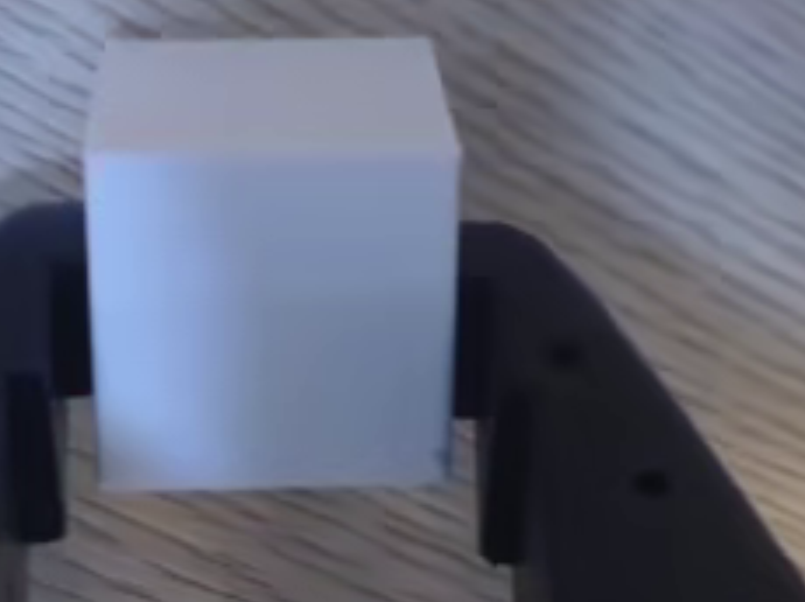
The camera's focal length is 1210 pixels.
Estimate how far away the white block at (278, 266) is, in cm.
10.6
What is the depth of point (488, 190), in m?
0.135
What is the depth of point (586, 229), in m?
0.137
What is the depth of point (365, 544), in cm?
14.1
